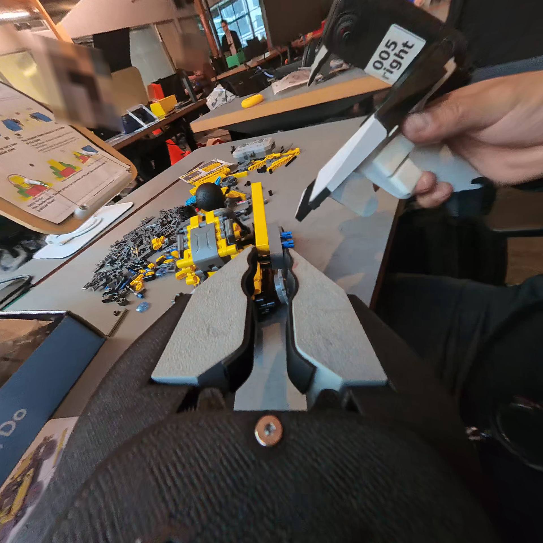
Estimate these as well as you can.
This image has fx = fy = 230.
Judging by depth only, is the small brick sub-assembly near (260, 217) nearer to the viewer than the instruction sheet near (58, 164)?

yes

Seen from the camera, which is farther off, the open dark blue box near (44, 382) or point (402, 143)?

The open dark blue box near (44, 382) is further.

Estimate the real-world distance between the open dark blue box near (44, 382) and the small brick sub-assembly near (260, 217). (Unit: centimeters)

Close to 25.9 centimeters.

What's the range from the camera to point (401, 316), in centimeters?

It's roughly 29.9 centimeters from the lens.

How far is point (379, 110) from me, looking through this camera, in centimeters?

14.1 centimeters, roughly.

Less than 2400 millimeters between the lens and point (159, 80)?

no

